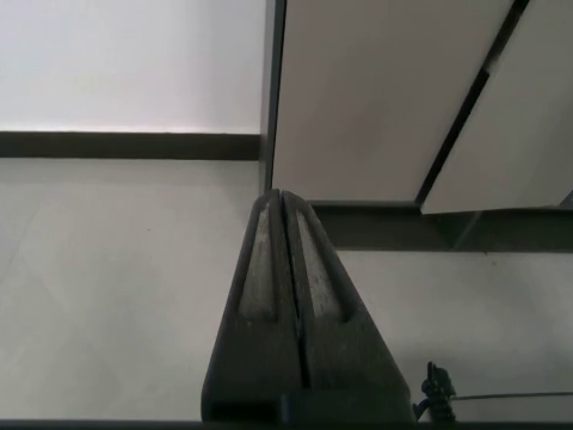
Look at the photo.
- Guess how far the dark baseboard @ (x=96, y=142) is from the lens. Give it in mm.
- 714 mm
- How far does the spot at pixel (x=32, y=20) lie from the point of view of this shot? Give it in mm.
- 543 mm
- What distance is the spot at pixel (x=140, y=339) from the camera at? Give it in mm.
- 521 mm
